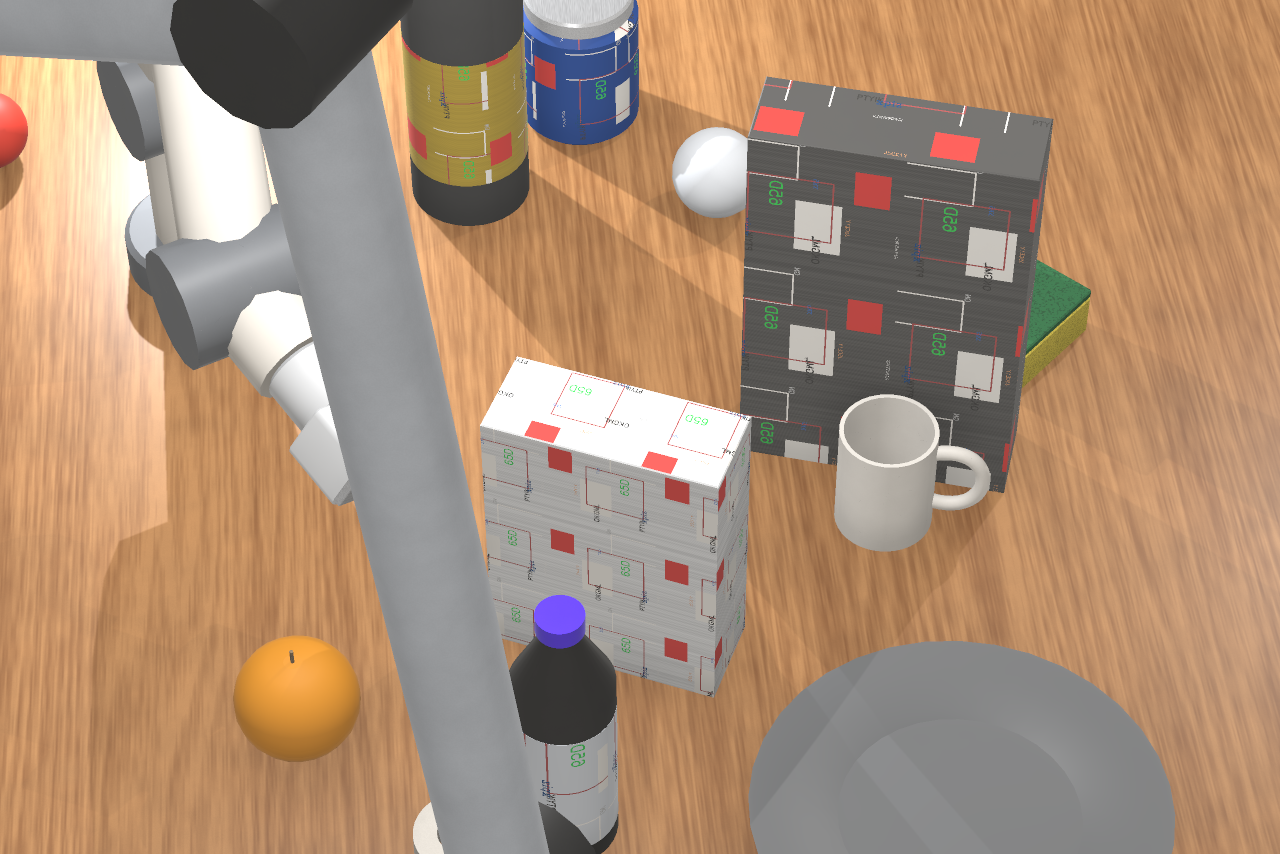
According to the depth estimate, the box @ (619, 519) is 7 ft from the camera.
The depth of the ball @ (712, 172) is 8 ft.
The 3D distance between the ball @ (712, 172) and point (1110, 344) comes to 1 ft.
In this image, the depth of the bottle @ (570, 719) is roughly 6 ft.
